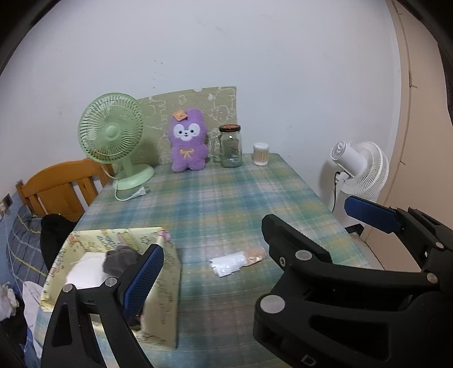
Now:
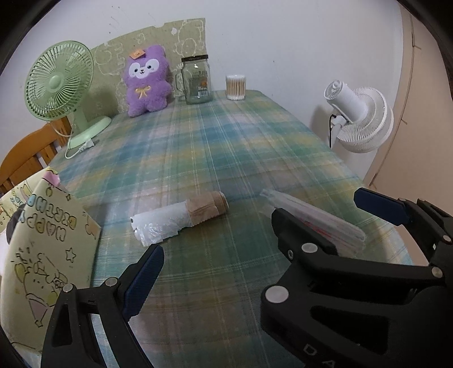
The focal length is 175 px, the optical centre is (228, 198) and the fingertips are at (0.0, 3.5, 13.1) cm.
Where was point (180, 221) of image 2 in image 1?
[241, 263]
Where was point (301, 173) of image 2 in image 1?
[307, 232]
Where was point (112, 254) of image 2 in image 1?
[193, 282]
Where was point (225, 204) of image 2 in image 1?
[264, 254]
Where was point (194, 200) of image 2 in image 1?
[247, 251]
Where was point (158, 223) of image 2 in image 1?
[228, 264]
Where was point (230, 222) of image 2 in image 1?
[266, 264]
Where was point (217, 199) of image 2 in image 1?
[261, 251]
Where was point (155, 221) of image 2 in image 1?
[227, 262]
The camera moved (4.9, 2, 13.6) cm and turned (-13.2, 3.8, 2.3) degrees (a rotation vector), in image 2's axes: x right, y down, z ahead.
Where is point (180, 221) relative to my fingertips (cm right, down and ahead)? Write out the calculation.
Match in image 1: (241, 263)
Lens distortion: small
Corrected for the turn = (241, 263) rotated by (13.2, -3.8, -2.3) degrees = (231, 220)
Disparity in x = 231 − 180 = 51 px
Pixels from centre = 231 − 228 = 3 px
Depth = (focal length × move right − pixels from centre × move ahead) / disparity = (175 × 4.9 − 3 × 13.6) / 51 = (857.5 − 40.8) / 51 = 816.7 / 51 = 16.0 cm
Right of the camera = (x − centre x) × depth / focal length = (180 − 228) × 16.0 / 175 = -4.4 cm
Down from the camera = (y − centre y) × depth / focal length = (221 − 198) × 16.0 / 175 = 2.1 cm
From the fingertips = (right, down, depth) − fingertips = (-4.4, 2.1, 16.0) − (0.0, 3.5, 13.1) = (-4.4, -1.4, 2.9) cm
Between the fingers? no
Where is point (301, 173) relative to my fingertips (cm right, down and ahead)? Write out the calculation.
Match in image 1: (307, 232)
Lens distortion: too large to triangulate
Estimated depth ≈ 21.3 cm
Right of the camera ≈ 9.6 cm
Down from the camera ≈ -3.3 cm
From the fingertips = (right, down, depth) − fingertips = (9.6, -3.3, 21.3) − (0.0, 3.5, 13.1) = (9.6, -6.8, 8.2) cm
Between the fingers? no
